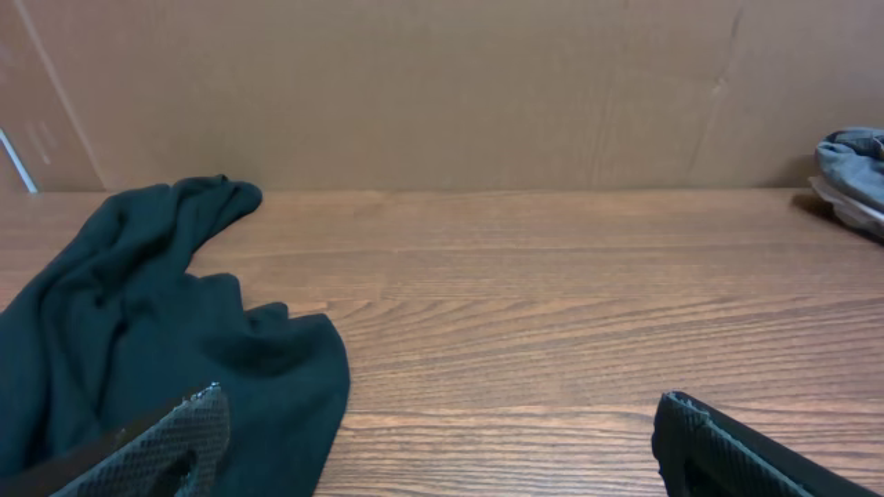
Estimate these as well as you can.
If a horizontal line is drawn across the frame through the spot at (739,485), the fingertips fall above it.
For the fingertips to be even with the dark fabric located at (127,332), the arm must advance 19.1cm.
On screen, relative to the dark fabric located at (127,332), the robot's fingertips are lower.
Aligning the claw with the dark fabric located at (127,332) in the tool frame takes 22.8cm left and 12.3cm down.
